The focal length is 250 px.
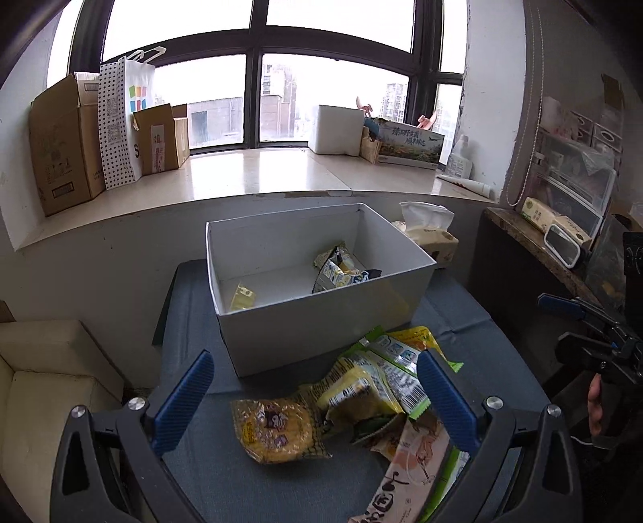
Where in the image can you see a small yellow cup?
(243, 295)

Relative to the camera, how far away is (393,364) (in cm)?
26.6

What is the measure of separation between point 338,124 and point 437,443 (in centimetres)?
86.7

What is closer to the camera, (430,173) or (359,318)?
(359,318)

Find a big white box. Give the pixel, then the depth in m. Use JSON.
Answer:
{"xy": [321, 314], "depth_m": 0.272}

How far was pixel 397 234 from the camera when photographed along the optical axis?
384 millimetres

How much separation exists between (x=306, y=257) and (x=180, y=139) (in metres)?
0.60

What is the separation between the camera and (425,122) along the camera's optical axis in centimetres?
74.8

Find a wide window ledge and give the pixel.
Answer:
[257,172]

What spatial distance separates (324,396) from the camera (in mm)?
237

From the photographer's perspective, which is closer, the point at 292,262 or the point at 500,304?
the point at 292,262

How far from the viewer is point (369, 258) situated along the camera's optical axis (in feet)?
1.54

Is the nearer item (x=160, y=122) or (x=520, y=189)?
(x=160, y=122)

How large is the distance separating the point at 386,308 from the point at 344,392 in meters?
0.14

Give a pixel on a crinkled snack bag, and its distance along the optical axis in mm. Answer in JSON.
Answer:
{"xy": [337, 271], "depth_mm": 336}

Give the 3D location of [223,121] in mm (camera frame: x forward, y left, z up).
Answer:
(768, 364, 610)

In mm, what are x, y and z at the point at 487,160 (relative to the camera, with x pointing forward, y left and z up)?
(628, -585, 408)

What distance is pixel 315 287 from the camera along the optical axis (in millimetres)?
357

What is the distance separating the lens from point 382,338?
32.0 cm

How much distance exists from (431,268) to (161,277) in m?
0.53

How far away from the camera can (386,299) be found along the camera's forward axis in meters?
0.31
